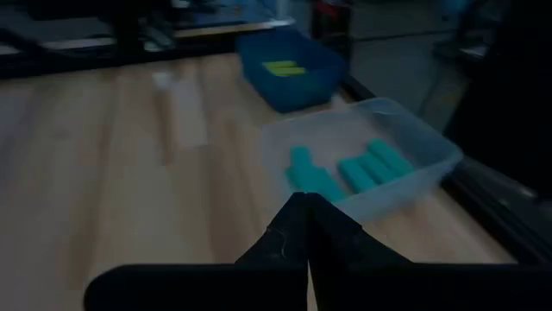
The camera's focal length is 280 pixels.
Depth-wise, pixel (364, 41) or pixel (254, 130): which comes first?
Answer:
Pixel (254, 130), I think.
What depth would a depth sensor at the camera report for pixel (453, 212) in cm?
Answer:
Close to 30.3 centimetres.
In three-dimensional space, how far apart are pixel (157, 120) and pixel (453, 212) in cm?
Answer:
~41.2 centimetres
